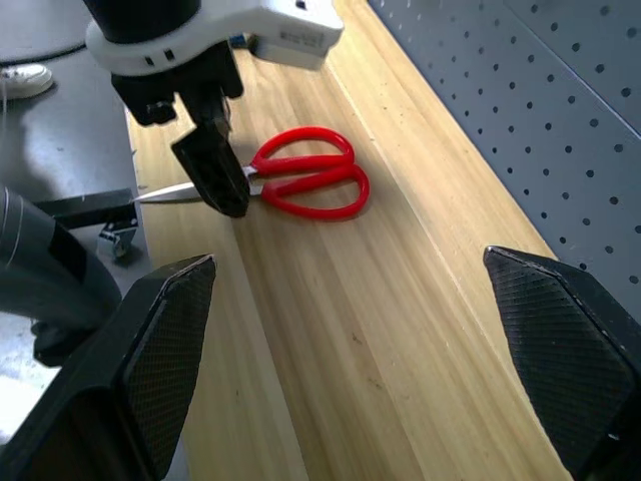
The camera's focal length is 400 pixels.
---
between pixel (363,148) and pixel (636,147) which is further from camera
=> Pixel (363,148).
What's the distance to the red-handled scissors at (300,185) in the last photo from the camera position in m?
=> 0.292 m.
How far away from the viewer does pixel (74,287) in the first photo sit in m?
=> 0.396 m.
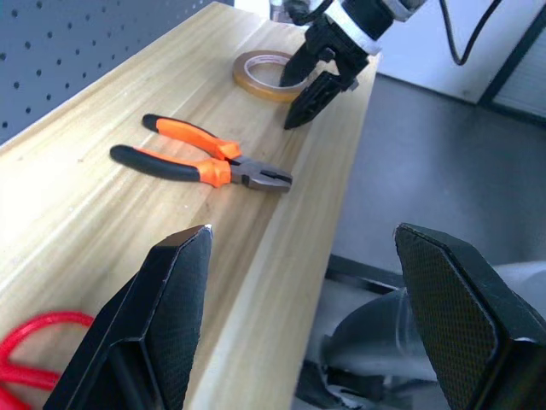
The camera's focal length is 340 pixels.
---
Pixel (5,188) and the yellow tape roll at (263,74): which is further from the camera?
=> The yellow tape roll at (263,74).
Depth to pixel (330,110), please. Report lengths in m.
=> 0.396 m.
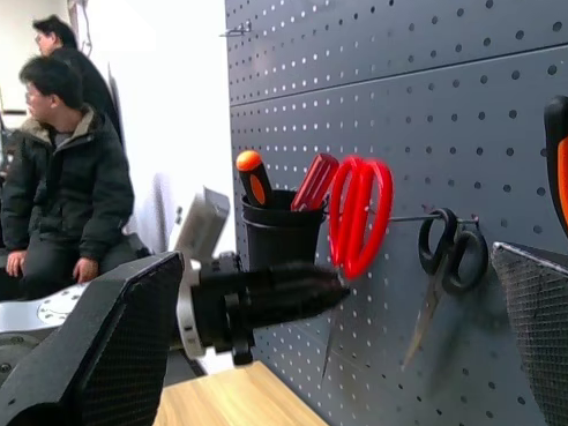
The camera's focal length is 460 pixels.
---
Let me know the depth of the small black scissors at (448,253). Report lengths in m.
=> 0.314 m.
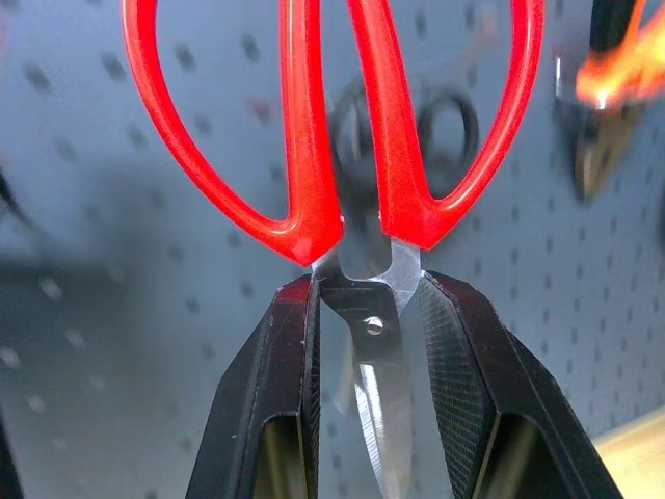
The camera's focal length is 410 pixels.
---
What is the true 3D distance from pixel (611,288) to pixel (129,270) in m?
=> 0.297 m.
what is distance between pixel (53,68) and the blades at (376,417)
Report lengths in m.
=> 0.163 m.
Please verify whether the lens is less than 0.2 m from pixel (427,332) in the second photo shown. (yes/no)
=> Yes.
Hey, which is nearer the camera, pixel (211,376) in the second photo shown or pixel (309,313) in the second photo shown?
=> Pixel (211,376) in the second photo shown.
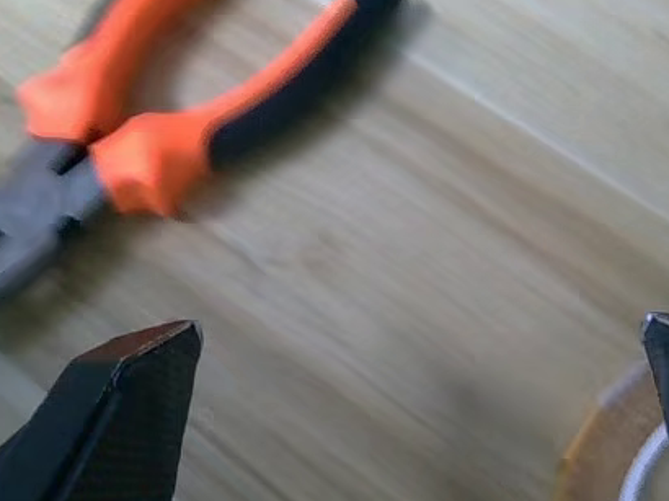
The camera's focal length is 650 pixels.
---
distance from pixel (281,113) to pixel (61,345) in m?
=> 0.081 m.
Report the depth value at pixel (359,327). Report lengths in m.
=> 0.160 m.
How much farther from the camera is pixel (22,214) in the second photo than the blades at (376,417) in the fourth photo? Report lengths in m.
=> 0.136 m.
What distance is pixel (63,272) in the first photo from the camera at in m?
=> 0.380 m.
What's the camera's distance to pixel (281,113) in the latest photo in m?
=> 0.176 m.
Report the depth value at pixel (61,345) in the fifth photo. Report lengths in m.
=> 0.156 m.
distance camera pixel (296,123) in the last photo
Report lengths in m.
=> 0.182 m.
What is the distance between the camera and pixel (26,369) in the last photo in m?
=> 0.153 m.
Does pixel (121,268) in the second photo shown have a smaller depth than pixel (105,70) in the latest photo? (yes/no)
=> No.
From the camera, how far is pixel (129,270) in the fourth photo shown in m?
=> 0.177 m.
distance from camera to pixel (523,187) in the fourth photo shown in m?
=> 0.224 m.
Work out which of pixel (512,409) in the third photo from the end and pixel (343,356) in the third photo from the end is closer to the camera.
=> Pixel (512,409) in the third photo from the end.
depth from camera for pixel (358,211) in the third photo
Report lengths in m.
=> 0.279 m.
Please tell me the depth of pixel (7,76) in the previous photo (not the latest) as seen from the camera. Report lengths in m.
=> 0.143 m.
